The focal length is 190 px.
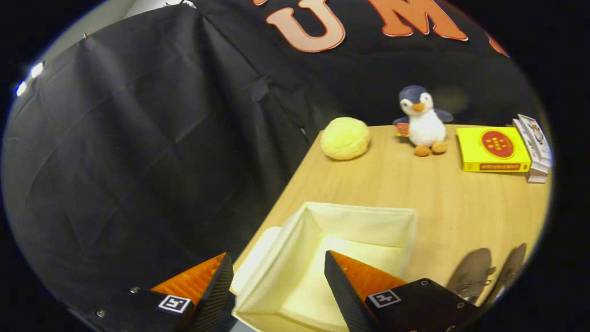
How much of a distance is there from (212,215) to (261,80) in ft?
2.755

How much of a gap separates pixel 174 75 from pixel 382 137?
92.7cm

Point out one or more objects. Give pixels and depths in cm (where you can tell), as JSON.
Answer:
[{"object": "penguin toy", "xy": [422, 119], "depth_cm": 45.3}, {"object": "yellow plush ball", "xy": [345, 138], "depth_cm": 57.4}, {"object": "cream fabric storage box", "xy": [362, 220], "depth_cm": 29.5}, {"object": "yellow flat box", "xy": [494, 149]}]

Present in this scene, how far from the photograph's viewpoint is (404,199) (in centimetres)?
41.7

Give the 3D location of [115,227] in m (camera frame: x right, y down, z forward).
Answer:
(-0.680, 0.257, 0.444)

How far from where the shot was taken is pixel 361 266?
4.26 inches

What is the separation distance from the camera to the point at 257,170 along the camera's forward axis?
1.032 metres

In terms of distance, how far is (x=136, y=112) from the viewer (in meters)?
0.535

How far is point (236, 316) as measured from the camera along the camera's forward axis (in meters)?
0.186

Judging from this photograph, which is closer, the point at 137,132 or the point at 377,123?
the point at 137,132

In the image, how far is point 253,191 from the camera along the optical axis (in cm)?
99.0

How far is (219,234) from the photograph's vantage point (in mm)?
815

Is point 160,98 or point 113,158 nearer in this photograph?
point 113,158

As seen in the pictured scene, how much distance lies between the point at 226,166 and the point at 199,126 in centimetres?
25.5

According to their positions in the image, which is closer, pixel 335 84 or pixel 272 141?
pixel 335 84

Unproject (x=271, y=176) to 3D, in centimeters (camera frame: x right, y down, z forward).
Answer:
(-13.3, 7.1, 109.4)

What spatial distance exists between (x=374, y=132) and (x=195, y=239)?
3.020ft

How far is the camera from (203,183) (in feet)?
2.533
